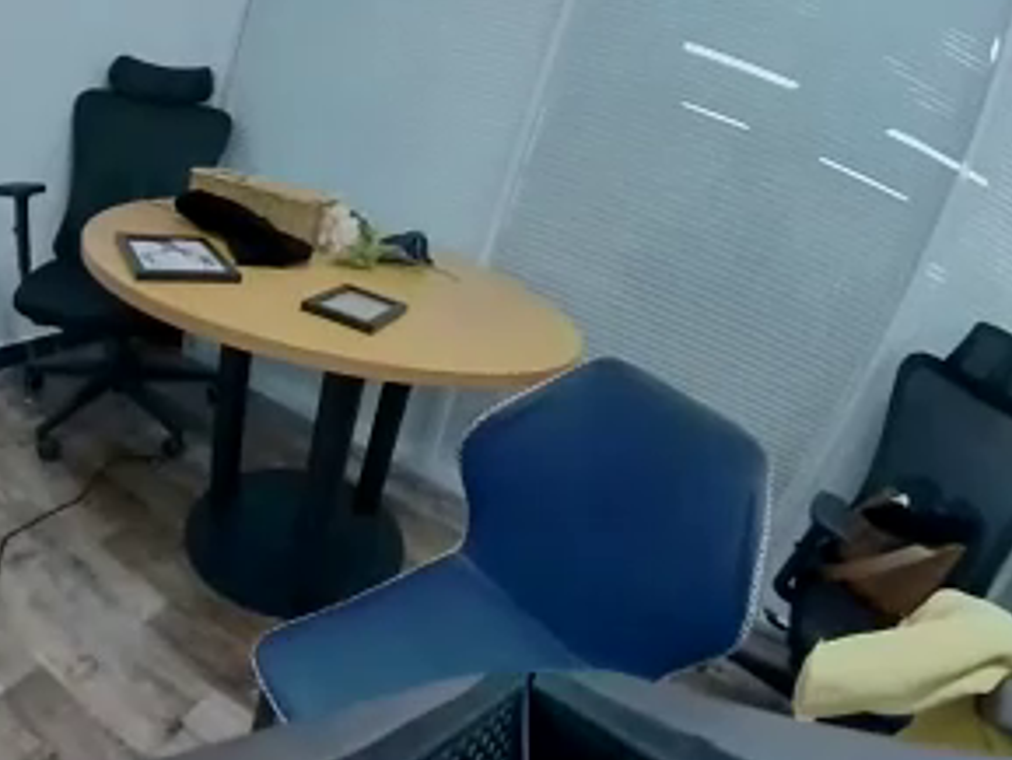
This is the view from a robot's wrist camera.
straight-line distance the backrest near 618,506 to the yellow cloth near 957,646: 473 mm
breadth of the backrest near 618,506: 411 mm
